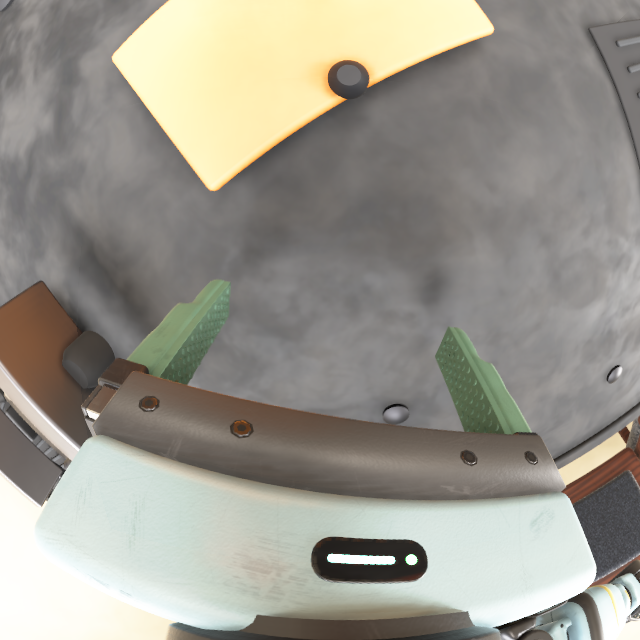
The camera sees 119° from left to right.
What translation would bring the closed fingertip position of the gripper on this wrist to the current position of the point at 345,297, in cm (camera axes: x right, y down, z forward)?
(0.5, -1.4, 2.4)

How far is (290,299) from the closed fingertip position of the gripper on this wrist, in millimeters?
40

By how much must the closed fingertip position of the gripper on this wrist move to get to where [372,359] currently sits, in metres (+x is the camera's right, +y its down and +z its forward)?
(0.024, 0.025, 0.045)

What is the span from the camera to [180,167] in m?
0.143

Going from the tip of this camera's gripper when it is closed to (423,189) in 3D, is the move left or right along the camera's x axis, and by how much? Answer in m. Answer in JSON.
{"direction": "right", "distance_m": 0.044}

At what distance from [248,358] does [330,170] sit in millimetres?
129

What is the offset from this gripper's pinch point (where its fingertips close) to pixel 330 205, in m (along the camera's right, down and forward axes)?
(-0.004, -0.059, -0.001)

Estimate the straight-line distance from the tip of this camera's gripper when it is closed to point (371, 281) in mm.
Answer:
35

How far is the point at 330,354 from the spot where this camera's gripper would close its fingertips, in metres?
0.050

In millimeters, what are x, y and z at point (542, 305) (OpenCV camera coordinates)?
(150, -10, 170)

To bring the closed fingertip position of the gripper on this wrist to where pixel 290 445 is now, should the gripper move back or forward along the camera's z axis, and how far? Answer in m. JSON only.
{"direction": "back", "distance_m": 0.096}

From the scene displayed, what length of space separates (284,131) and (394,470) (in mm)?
136

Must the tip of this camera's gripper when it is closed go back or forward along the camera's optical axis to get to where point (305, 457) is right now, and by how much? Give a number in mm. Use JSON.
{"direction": "back", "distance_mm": 98}

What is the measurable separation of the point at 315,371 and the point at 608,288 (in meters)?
0.231

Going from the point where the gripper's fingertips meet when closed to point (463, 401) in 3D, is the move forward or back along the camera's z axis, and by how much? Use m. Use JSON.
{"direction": "back", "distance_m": 0.033}

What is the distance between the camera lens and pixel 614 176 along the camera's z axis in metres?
0.120

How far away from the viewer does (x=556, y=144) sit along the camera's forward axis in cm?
12.0

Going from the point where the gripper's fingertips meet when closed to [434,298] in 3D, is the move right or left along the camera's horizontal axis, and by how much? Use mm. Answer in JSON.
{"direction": "right", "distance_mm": 58}

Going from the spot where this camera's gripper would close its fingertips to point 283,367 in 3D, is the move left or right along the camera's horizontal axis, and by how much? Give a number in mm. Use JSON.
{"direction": "left", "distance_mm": 34}

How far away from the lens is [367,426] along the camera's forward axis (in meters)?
0.065
